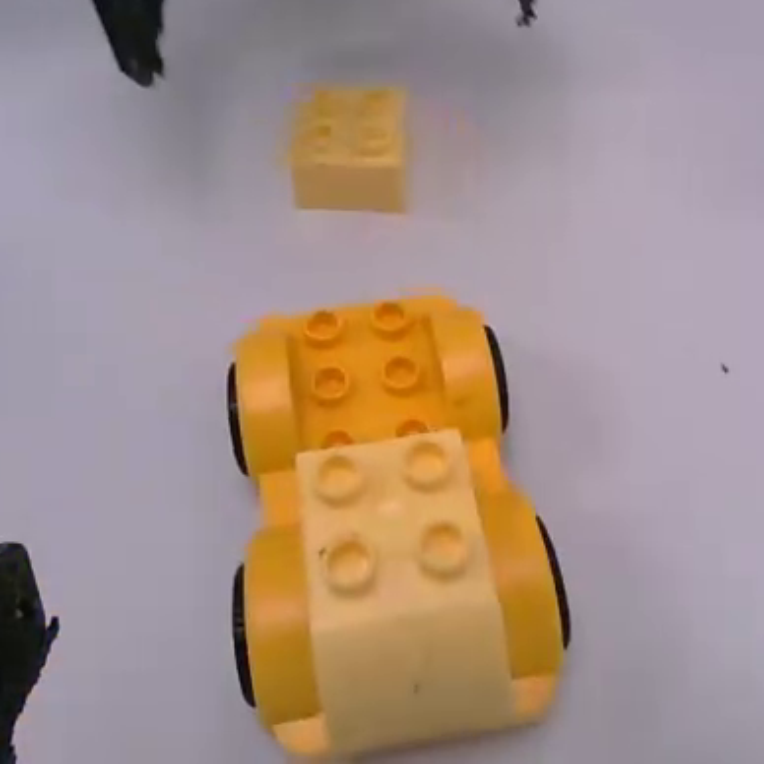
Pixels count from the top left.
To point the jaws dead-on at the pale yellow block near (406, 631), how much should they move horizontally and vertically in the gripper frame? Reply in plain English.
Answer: To center the pale yellow block near (406, 631) on the tool axis, the gripper moves 2 mm left and 32 mm down.
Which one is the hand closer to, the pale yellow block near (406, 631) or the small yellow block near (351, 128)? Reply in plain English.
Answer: Of the pale yellow block near (406, 631) and the small yellow block near (351, 128), the manipulator's fingertips sit nearer to the pale yellow block.
